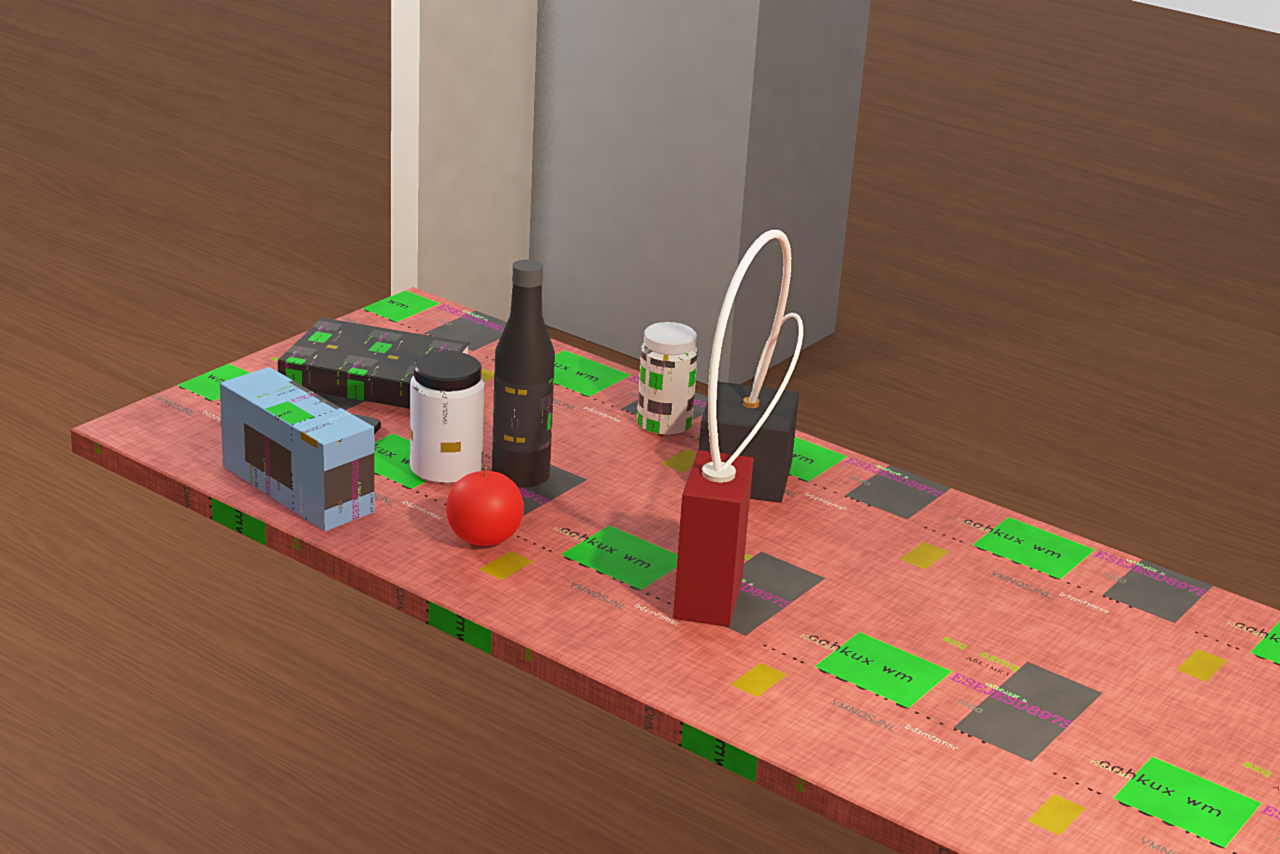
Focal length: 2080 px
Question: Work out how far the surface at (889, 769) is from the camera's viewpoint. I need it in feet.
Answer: 5.6 ft

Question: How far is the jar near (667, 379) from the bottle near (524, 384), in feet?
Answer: 0.6 ft

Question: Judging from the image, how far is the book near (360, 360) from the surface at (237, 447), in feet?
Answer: 0.8 ft

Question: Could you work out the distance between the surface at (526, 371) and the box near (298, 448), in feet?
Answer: 0.8 ft

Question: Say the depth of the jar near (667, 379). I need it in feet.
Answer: 7.2 ft

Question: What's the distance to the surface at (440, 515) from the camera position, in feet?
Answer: 6.7 ft

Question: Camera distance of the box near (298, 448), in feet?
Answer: 6.5 ft

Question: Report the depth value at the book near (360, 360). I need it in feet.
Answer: 7.5 ft

